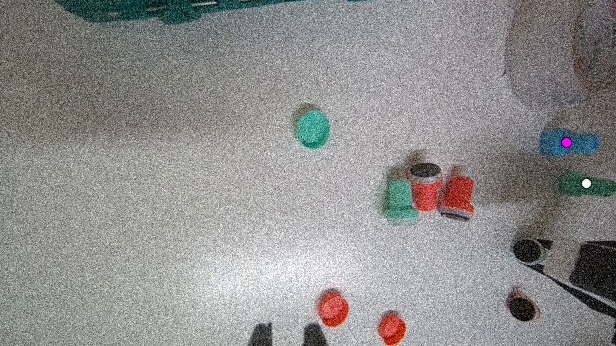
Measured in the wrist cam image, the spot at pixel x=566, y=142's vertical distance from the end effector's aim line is 0.5cm up.
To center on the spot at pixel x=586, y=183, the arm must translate right.
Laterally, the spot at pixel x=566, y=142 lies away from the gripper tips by 27.6cm to the right.
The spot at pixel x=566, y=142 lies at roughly 26.6cm from the camera.
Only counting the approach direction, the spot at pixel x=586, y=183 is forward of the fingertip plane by 19.4cm.
